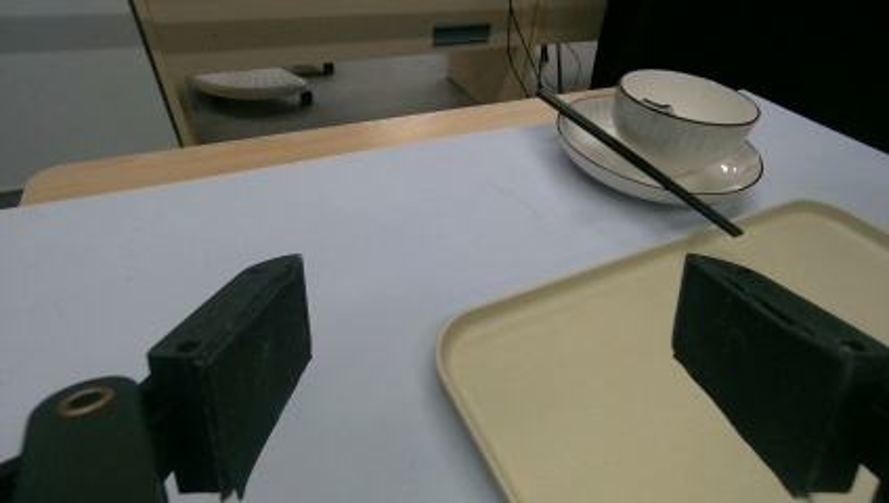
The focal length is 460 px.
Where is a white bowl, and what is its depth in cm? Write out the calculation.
Position in the image: (686, 120)
Edges: (615, 96), (737, 147)
Apparent size = sqrt((737 - 615)^2 + (147 - 96)^2) = 132 px
Real size: about 10.3 cm
Depth = focal length * real size / apparent size = 460 * 10.3 / 132 = 35.9 cm
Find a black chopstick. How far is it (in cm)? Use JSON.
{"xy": [642, 162], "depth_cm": 35.6}
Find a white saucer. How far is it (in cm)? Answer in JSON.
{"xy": [732, 175], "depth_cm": 40.0}
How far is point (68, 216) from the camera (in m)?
0.314
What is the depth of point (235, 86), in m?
1.648
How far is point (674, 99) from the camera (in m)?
0.425
